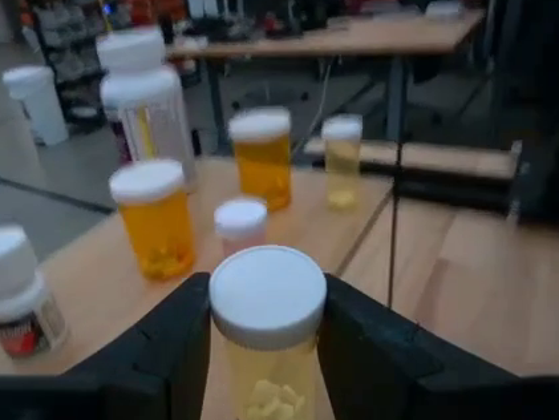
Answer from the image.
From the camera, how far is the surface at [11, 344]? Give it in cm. 20.6 cm
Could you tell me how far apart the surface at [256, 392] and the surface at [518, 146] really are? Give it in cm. 69.2 cm
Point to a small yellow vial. [267, 346]
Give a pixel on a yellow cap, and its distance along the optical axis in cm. This photo doesn't show any yellow cap.
